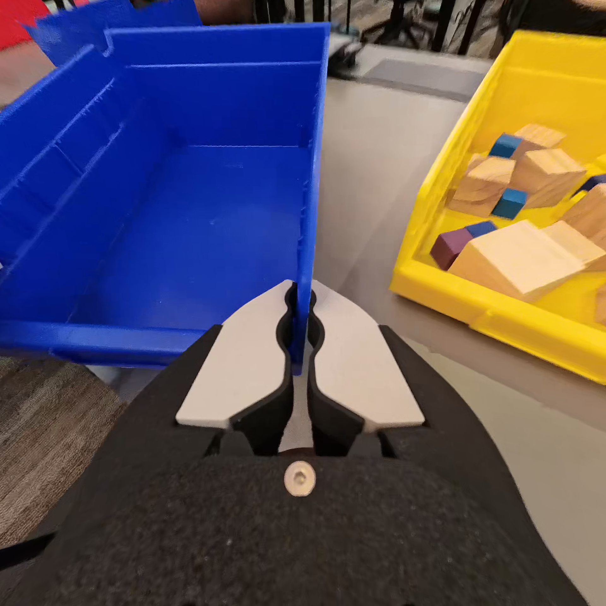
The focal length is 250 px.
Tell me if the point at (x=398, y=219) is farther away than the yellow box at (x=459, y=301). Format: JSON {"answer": true}
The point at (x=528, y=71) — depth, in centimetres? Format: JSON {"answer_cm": 26.2}
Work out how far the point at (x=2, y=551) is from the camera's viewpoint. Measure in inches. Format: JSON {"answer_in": 14.8}
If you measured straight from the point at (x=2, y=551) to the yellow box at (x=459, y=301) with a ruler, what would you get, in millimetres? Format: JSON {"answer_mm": 692}
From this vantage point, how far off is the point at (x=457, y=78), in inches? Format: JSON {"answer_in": 17.4}
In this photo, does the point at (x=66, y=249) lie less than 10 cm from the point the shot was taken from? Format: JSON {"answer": false}
